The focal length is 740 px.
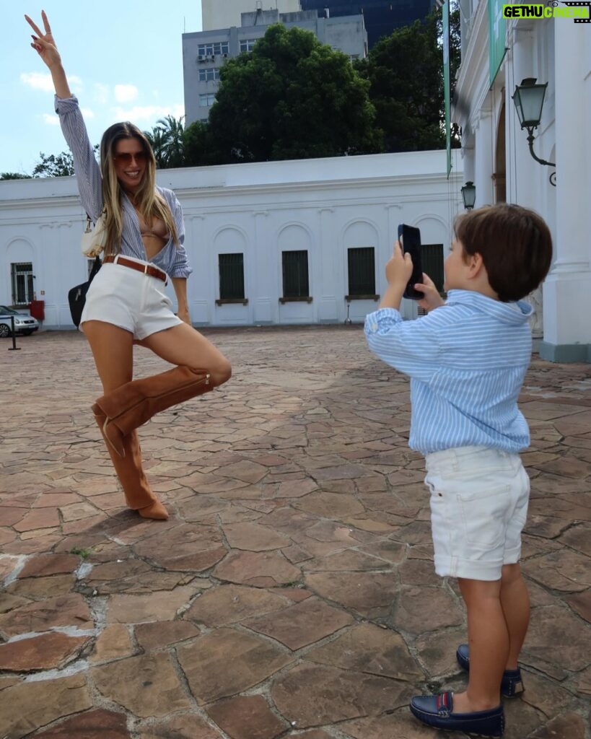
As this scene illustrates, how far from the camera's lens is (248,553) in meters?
3.08

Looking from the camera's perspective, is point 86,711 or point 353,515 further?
point 353,515

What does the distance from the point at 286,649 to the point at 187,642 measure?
1.04 feet

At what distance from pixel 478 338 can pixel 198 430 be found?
14.7 feet

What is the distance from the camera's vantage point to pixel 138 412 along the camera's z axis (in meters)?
3.29

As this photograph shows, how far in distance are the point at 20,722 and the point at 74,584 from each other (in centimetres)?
91

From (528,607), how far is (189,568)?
1.45 meters

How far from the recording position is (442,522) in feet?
5.90

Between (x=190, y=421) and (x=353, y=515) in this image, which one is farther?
(x=190, y=421)

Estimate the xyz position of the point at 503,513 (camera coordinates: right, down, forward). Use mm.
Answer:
(498, 345, 1771)

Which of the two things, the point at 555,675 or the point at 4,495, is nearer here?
the point at 555,675

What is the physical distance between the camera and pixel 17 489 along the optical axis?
4305mm

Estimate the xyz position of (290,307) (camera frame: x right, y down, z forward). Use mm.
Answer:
(-195, -2381, 28500)

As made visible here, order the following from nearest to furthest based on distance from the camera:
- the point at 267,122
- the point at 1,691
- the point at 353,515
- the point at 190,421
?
1. the point at 1,691
2. the point at 353,515
3. the point at 190,421
4. the point at 267,122

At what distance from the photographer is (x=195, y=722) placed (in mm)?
1892

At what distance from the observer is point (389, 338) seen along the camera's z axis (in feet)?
5.82

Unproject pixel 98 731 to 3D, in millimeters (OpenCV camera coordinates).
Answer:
(-497, 912, 1862)

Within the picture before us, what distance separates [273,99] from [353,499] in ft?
112

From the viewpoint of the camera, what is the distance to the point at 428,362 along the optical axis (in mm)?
1770

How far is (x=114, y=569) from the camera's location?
295 centimetres

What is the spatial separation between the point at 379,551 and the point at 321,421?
3075 millimetres

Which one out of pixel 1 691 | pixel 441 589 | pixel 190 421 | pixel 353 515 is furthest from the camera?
pixel 190 421

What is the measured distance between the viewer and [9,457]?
5.24 metres
